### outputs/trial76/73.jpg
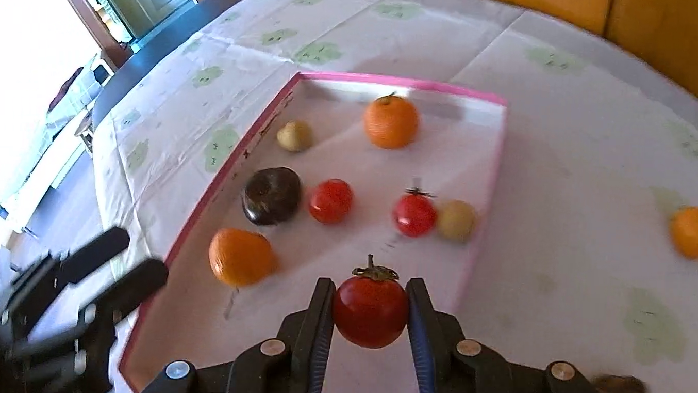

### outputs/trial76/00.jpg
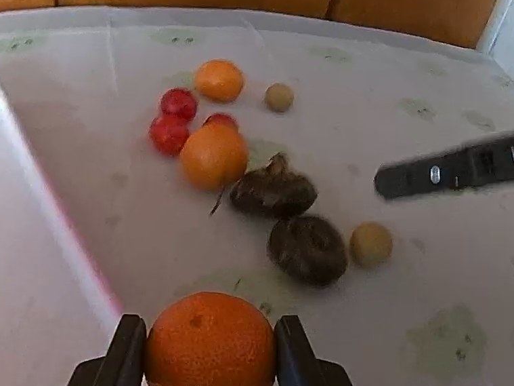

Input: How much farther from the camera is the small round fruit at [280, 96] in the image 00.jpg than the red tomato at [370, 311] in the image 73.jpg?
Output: 0.228m.
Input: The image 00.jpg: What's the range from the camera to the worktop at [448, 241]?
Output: 0.265m.
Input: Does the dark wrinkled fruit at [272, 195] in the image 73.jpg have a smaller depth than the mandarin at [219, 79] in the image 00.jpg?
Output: Yes.
